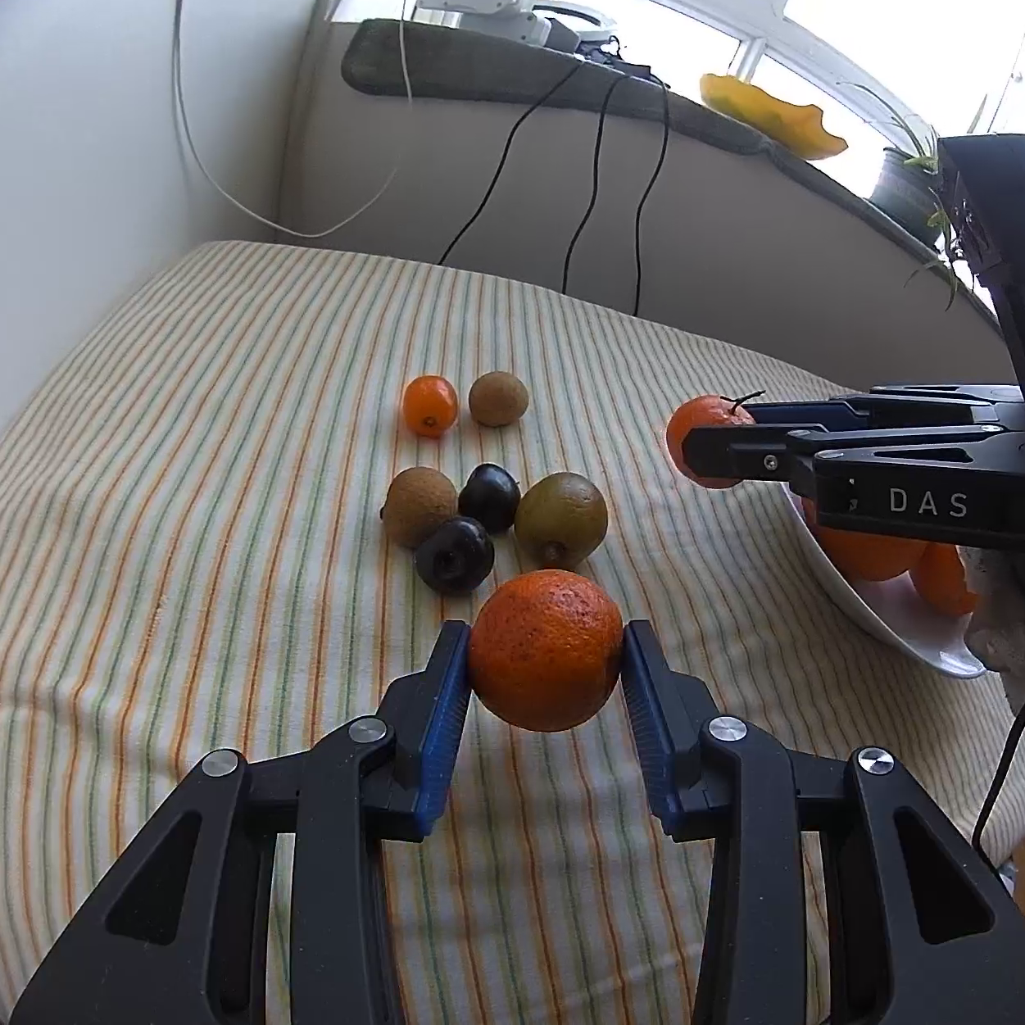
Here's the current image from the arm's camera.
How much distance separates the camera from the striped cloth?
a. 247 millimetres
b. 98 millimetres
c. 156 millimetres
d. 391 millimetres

c

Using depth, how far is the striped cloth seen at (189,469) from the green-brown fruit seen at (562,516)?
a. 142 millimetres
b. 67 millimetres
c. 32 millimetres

a

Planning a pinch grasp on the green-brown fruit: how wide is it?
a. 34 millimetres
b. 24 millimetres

a

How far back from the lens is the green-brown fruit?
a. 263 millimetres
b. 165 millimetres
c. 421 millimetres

b

